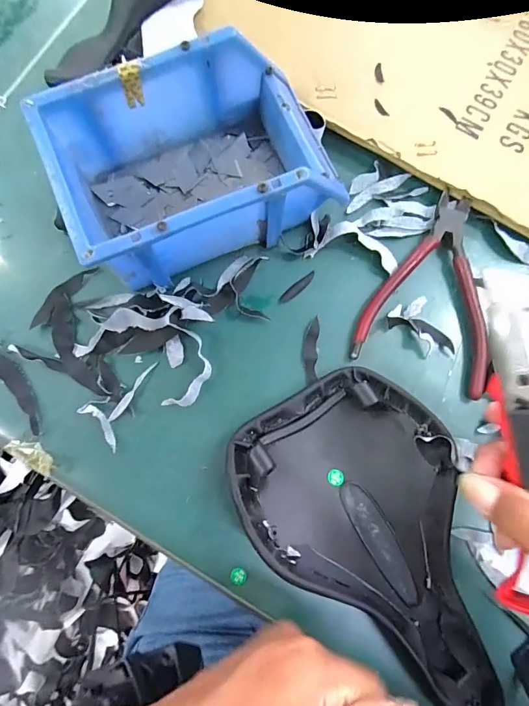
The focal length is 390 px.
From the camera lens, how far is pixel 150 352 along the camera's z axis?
292mm

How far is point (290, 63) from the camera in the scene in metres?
0.31

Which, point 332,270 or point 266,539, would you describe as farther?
point 332,270

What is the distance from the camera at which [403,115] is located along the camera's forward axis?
309 millimetres

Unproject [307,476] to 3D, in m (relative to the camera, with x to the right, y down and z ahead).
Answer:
(0.028, 0.079, 0.251)

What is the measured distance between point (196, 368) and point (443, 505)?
18.2cm

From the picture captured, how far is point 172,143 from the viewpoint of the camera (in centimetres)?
31.3

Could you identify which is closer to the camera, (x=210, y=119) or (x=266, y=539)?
(x=266, y=539)

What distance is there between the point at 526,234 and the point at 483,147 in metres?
0.07

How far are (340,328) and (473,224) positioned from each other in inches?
5.36

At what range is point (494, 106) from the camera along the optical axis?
312 millimetres

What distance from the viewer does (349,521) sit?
0.24 m

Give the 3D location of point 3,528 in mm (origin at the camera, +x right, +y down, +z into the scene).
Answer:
(-517, 348, 781)

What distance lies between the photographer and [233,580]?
0.846 feet

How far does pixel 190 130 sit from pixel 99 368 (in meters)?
0.20

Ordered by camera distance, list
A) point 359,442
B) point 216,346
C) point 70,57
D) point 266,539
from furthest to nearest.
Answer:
1. point 70,57
2. point 216,346
3. point 359,442
4. point 266,539

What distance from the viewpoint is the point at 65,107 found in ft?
0.82

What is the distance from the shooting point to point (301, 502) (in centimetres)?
24.4

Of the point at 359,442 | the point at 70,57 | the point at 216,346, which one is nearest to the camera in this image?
the point at 359,442

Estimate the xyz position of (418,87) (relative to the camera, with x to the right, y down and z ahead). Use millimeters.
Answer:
(123, -211, 314)

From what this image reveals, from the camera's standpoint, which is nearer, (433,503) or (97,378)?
(433,503)

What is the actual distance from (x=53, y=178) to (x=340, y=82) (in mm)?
230

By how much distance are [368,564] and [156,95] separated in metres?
0.33
